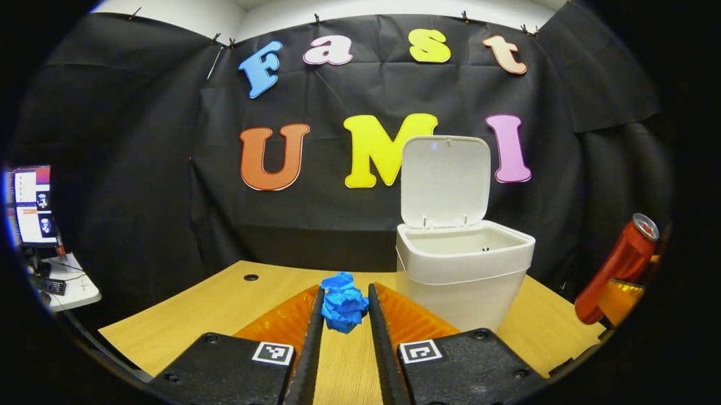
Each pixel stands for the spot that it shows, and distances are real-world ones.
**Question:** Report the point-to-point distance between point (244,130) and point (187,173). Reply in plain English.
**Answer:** The distance of point (244,130) from point (187,173) is about 33.4 cm.

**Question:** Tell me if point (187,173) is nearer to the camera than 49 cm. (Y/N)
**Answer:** N

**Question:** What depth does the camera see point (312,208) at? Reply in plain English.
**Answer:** From the viewpoint of this photo, point (312,208) is 78.4 cm away.

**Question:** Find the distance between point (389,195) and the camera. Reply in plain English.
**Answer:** The z-distance from the camera to point (389,195) is 76.4 cm.

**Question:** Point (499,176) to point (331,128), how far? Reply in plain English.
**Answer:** Straight-line distance, point (499,176) to point (331,128): 65.0 cm.

